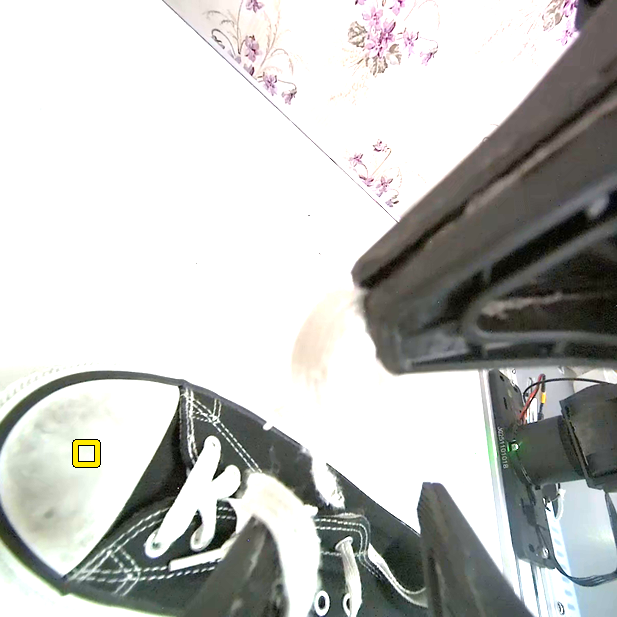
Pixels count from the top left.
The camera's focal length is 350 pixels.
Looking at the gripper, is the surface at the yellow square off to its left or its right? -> left
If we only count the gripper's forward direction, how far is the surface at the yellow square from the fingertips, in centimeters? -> 2.6 centimetres
